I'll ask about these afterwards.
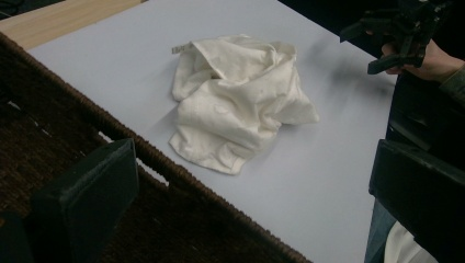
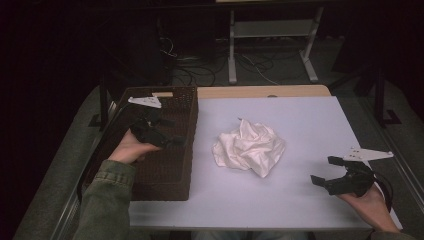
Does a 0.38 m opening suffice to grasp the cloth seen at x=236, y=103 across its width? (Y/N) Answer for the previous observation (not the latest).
Y
